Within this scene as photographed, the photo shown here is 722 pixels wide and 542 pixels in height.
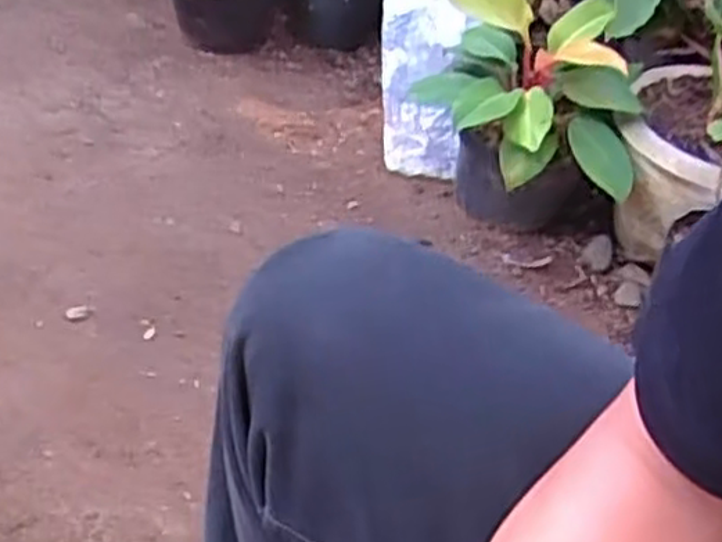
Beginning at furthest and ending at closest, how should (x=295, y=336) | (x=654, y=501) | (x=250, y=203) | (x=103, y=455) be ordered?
(x=250, y=203) → (x=103, y=455) → (x=295, y=336) → (x=654, y=501)

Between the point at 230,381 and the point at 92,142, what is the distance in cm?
72.1

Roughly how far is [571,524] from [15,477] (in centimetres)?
58.2

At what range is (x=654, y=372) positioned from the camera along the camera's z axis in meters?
0.35

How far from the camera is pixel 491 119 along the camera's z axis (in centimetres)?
93.9

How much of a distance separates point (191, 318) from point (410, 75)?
1.306 ft

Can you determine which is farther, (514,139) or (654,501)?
(514,139)

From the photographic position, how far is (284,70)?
3.890 feet

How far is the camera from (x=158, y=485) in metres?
0.80

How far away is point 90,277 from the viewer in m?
0.94

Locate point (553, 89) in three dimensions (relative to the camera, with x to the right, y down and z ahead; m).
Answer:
(0.199, -0.189, 0.973)

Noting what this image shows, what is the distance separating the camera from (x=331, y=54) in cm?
122.4

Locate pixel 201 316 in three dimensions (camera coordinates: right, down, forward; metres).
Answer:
(-0.163, 0.047, 0.929)

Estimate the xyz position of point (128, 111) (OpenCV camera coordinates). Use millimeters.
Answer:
(-288, -197, 1125)

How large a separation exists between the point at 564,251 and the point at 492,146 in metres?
0.15

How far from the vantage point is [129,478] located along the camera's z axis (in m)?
0.80

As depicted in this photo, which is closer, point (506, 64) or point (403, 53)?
point (506, 64)

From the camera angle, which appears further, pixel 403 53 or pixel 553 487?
pixel 403 53

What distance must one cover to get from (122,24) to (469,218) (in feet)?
1.89

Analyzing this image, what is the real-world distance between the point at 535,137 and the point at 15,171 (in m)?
0.57

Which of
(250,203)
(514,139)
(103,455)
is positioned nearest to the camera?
(103,455)

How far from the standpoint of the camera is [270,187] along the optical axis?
3.498 ft

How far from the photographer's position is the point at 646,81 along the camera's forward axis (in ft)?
3.31
